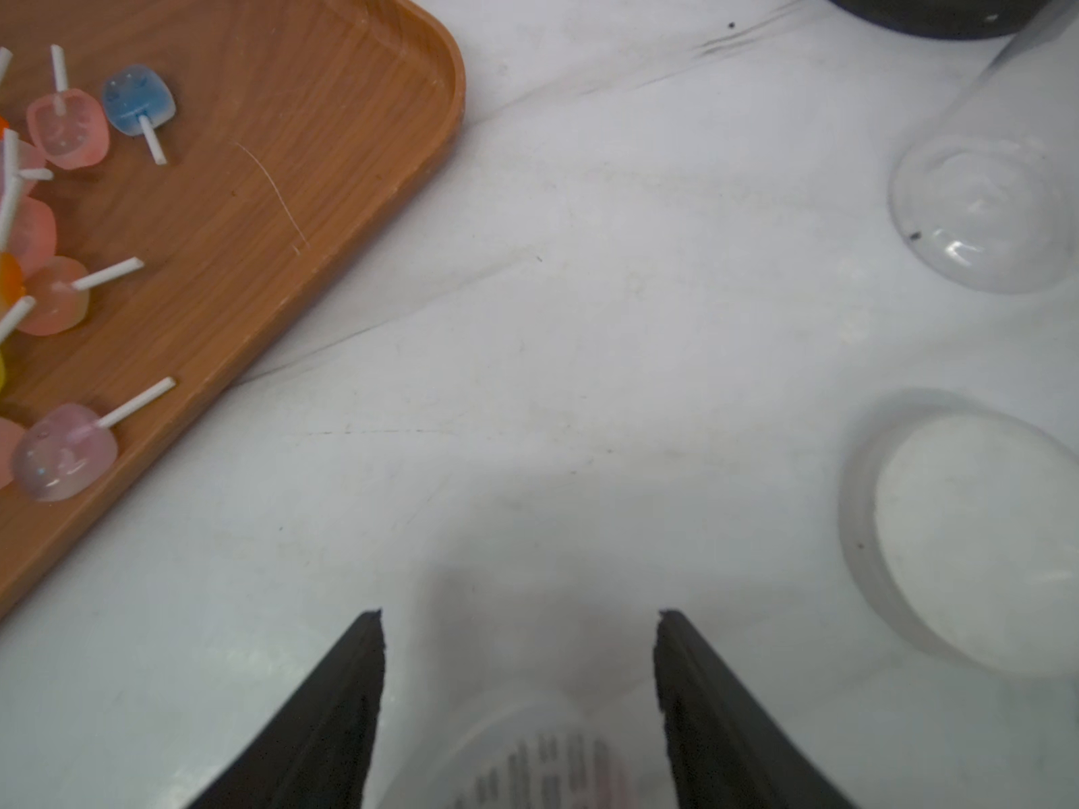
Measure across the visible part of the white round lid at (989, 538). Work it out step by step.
True size ≈ 5.7 cm
Opposite edges: (951, 658), (1027, 423)
Size in pixels = sqrt((1027 - 951)^2 + (658 - 423)^2) = 247 px
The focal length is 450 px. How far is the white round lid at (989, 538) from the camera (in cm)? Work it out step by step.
Depth = focal length * true size / size in pixels = 450 * 5.7 / 247 = 10.4 cm
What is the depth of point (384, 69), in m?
0.153
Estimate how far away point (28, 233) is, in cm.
13.4
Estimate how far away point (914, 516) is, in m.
0.107
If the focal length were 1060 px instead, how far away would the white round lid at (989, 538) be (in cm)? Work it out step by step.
Depth = focal length * true size / size in pixels = 1060 * 5.7 / 247 = 24.5 cm
